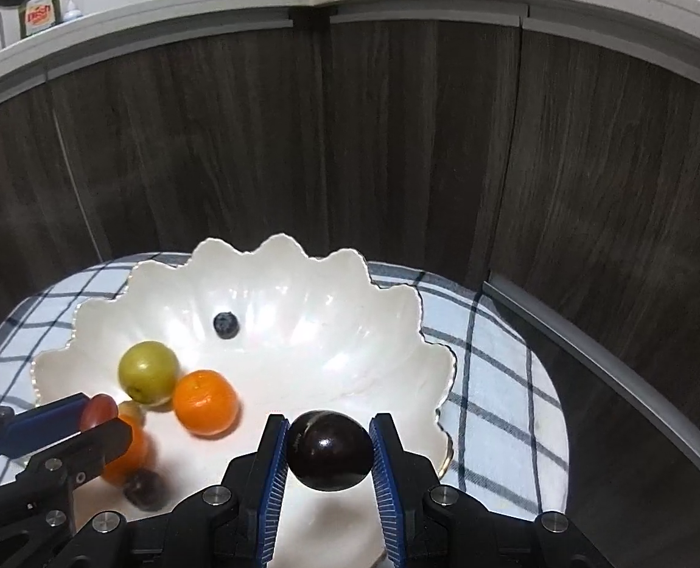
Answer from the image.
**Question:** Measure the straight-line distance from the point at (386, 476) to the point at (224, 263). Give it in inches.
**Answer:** 10.3 inches

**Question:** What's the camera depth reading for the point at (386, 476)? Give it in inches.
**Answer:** 3.3 inches

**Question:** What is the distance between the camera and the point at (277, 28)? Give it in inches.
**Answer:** 20.2 inches

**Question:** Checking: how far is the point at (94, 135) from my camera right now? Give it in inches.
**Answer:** 16.7 inches

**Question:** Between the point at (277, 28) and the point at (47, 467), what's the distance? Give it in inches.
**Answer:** 25.6 inches

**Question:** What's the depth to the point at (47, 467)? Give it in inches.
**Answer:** 3.3 inches

